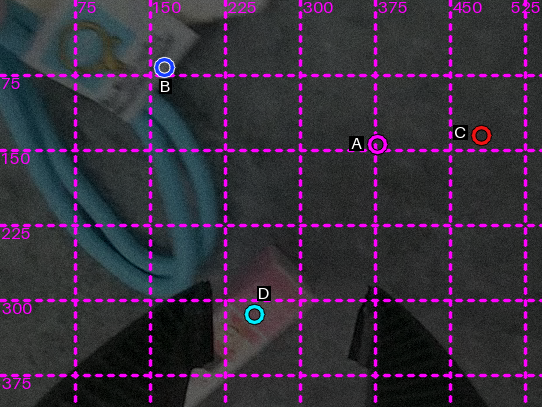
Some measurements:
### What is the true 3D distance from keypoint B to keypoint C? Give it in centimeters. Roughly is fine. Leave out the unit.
9

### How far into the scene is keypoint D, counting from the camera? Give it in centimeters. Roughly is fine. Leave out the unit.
14

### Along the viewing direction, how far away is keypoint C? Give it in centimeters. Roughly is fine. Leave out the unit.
15

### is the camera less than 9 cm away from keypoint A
no

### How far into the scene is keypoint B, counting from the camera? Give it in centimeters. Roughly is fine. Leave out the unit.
13

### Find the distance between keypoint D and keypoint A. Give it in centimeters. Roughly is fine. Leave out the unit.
6

